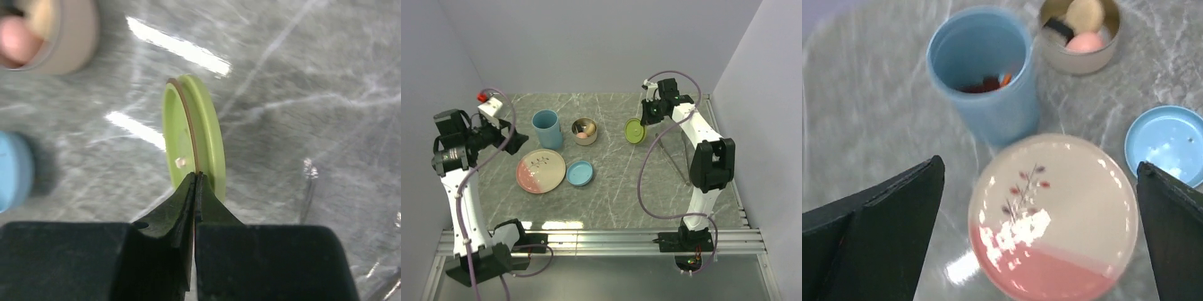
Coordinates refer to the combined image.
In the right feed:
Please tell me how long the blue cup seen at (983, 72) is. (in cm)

17.9 centimetres

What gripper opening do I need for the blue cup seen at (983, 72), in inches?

3.7 inches

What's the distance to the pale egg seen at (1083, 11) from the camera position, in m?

0.493 metres

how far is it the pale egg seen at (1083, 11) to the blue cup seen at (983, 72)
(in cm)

16.4 centimetres

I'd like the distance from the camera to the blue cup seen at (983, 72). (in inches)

18.5 inches

